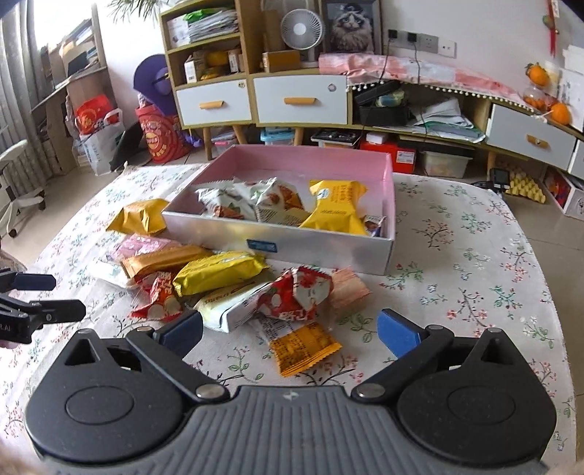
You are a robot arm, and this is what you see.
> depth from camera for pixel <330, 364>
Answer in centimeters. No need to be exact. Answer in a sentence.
Pixel <330, 364> sits 20 centimeters from the camera.
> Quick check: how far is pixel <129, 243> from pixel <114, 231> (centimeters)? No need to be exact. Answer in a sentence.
distance from pixel <129, 243> to pixel <114, 231> is roughly 11 centimeters
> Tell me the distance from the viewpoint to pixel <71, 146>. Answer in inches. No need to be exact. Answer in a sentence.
The depth of pixel <71, 146> is 61 inches.
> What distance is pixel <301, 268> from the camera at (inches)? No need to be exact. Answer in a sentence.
Along the camera's viewing axis, pixel <301, 268> is 7 inches out.
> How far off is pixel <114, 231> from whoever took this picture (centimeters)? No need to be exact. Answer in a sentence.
The estimated depth of pixel <114, 231> from the camera is 36 centimeters.
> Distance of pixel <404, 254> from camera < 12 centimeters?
No.
